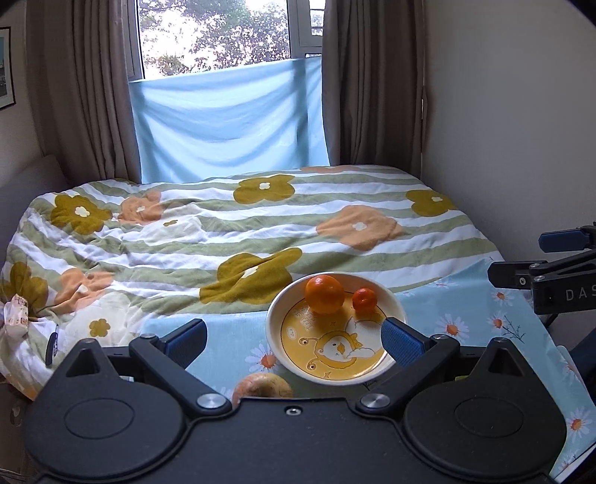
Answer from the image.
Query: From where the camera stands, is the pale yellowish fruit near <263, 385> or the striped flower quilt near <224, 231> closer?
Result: That would be the pale yellowish fruit.
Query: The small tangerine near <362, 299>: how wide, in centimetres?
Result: It's about 3.8 centimetres across.
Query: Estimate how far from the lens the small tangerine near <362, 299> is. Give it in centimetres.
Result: It's roughly 40.1 centimetres from the lens.
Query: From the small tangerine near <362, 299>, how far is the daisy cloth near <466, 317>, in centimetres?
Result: It's about 19.0 centimetres.
